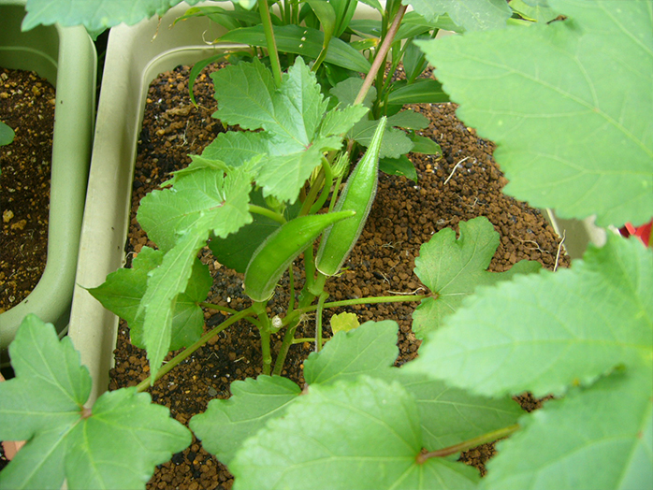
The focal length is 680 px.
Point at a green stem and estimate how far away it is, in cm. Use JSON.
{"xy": [358, 302], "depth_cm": 35.8}
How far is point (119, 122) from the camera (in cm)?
44.9
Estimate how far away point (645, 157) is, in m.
0.257
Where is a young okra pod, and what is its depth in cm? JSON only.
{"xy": [356, 203], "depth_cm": 34.4}
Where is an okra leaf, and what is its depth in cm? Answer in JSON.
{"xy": [345, 444], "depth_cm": 25.3}
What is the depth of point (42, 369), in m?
0.290
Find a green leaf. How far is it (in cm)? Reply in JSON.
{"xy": [189, 234], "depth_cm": 28.1}
